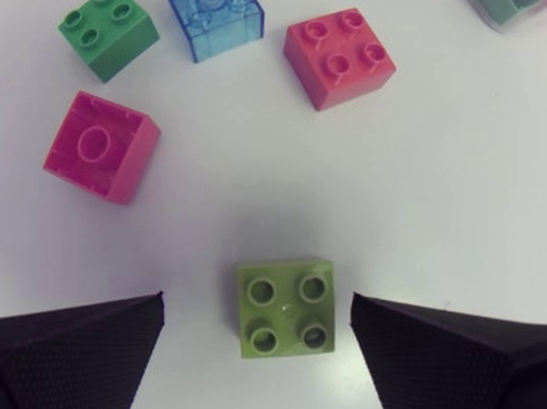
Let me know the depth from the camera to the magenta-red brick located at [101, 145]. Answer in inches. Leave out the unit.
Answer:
4.2
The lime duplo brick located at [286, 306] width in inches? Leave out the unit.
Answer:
1.2
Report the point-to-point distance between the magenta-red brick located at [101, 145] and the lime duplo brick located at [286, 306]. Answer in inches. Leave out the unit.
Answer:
3.3
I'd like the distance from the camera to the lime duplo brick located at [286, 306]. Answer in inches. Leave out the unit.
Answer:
4.2
